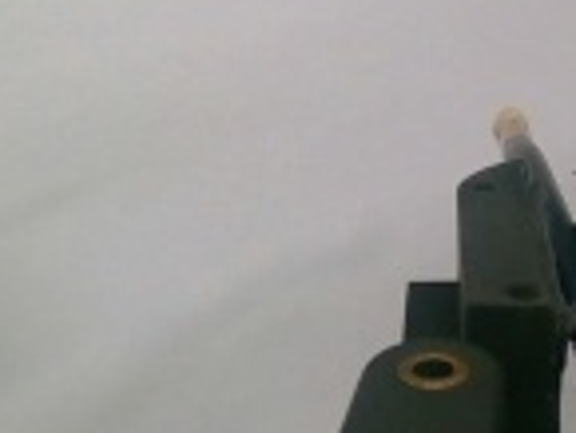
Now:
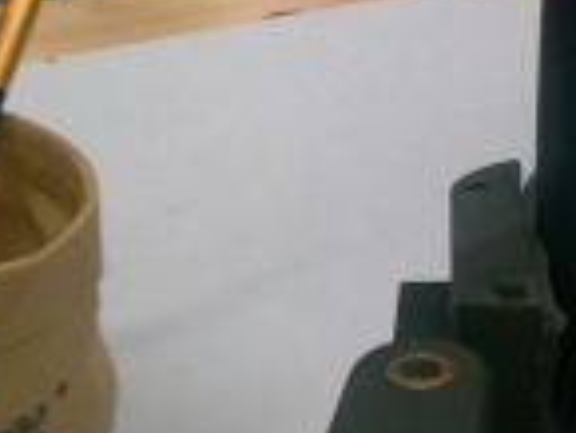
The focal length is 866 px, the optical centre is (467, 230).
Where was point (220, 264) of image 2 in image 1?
[19, 177]
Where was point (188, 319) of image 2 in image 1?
out of view
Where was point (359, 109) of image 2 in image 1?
[188, 24]
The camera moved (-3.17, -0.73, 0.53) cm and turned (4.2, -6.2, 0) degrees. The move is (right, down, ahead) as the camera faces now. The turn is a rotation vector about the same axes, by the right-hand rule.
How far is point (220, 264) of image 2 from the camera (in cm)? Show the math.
Same point in image 1: (19, 177)
Lens distortion: small
Corrected for the turn = (19, 177) rotated by (-4.2, 6.2, 0) degrees = (133, 242)
Parallax in x = 133 − 220 = -87 px
Pixels from centre = 133 − 467 = -334 px
Depth = (focal length × move right − pixels from centre × move ahead) ÷ parallax = (866 × (-3.17) − (-334) × 0.53) ÷ (-87) = (-2745.22 − (-177.02)) ÷ (-87) = -2568.2 ÷ (-87) = 29.5 cm
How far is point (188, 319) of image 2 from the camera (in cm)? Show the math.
Same point in image 1: out of view, so can't triangulate
Estimated depth ≈ 26.4 cm
